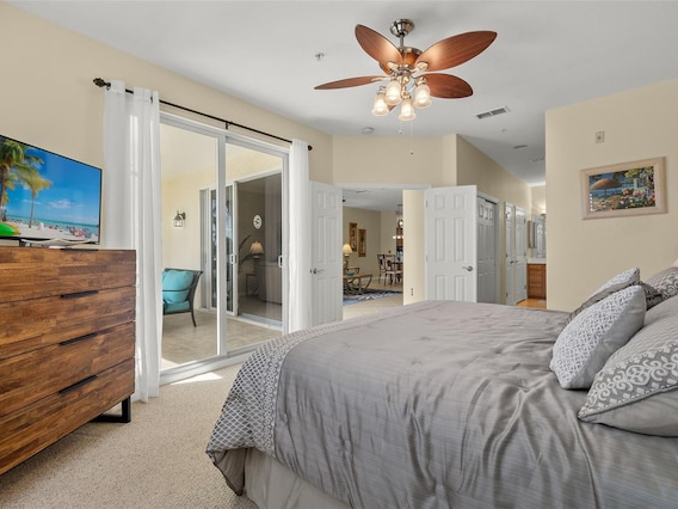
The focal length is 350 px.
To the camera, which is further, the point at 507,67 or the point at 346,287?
the point at 346,287

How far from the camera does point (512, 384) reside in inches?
44.6

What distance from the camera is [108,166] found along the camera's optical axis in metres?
2.65

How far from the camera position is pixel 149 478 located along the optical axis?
1753mm

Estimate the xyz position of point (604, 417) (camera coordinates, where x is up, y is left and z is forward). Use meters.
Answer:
(-0.41, -0.67, 0.87)

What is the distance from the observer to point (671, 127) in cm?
338

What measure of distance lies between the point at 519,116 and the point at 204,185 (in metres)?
3.82

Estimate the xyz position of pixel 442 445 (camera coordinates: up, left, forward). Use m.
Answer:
(-0.55, -0.30, 1.01)

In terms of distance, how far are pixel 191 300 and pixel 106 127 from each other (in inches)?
76.9

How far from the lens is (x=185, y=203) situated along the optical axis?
12.0 ft

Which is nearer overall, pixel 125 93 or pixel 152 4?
pixel 152 4

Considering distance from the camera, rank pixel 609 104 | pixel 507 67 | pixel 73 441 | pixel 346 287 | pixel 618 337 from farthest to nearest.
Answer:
1. pixel 346 287
2. pixel 609 104
3. pixel 507 67
4. pixel 73 441
5. pixel 618 337

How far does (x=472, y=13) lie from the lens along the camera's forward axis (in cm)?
236

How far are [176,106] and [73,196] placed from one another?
1330 millimetres

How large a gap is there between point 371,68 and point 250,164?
1818 mm

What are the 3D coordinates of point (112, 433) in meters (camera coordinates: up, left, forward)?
(-1.13, 1.44, 2.19)

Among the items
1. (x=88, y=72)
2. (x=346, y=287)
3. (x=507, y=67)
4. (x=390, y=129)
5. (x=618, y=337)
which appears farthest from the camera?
(x=346, y=287)

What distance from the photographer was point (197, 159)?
3.68 metres

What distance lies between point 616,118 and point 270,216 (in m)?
3.97

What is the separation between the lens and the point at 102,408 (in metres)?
2.05

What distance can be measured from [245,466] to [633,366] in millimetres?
1544

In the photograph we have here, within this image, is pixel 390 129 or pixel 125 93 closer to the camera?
pixel 125 93

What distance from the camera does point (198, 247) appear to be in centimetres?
373
